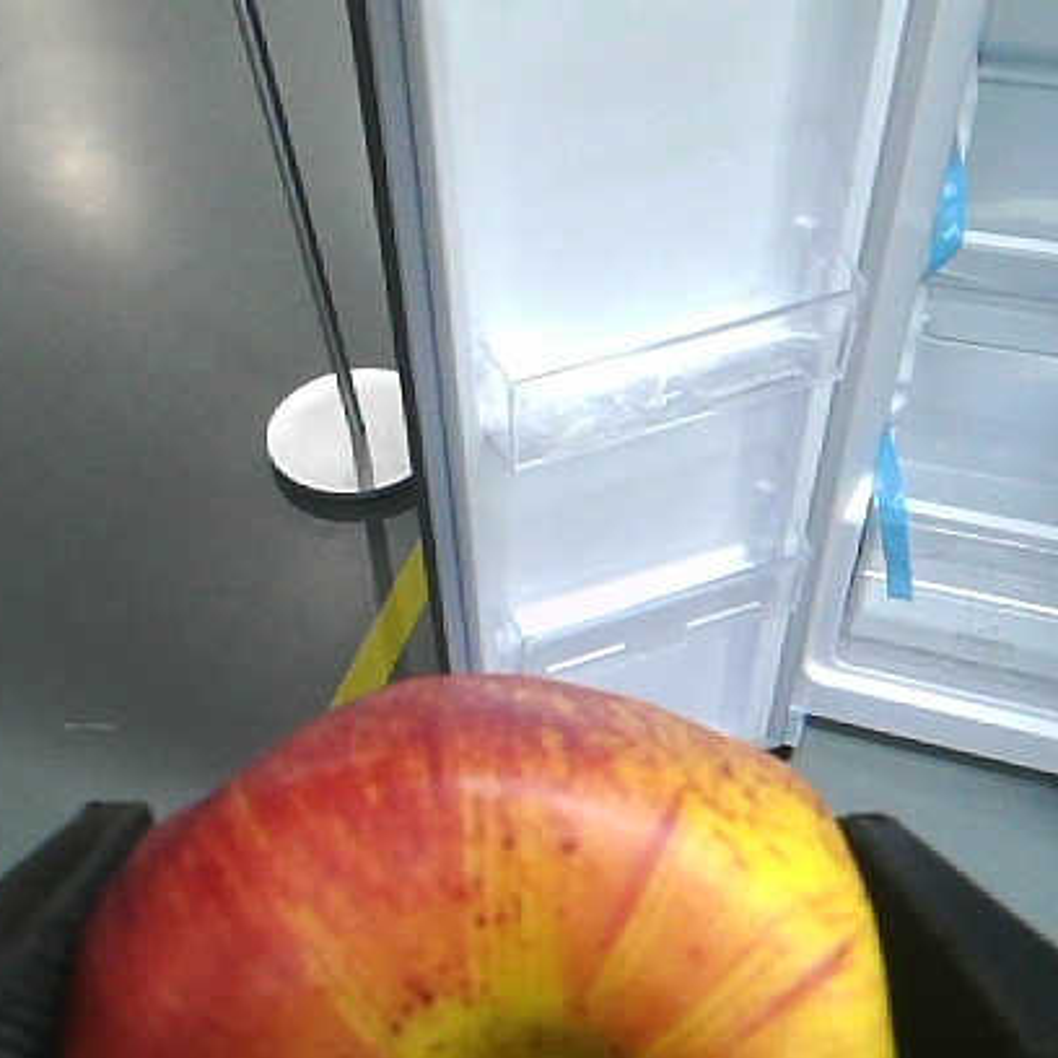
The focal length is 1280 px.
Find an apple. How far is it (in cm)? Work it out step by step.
Position in the image: (486, 963)
Edges: (84, 960), (880, 960)
Size in the image = 880 - 84 = 796 px
Real size ~ 5.8 cm
Distance = focal length * real size / size in the image = 1280 * 5.8 / 796 = 9.3 cm
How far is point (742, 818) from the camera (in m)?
0.095
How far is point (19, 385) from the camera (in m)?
2.122
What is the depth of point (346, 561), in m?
1.803
